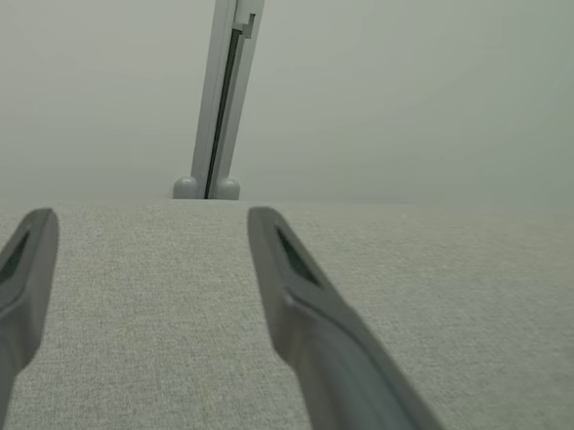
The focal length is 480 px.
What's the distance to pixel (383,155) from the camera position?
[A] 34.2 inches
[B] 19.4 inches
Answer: [A] 34.2 inches
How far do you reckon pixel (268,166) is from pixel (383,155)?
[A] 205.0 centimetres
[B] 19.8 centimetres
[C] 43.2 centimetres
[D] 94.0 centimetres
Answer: [B] 19.8 centimetres
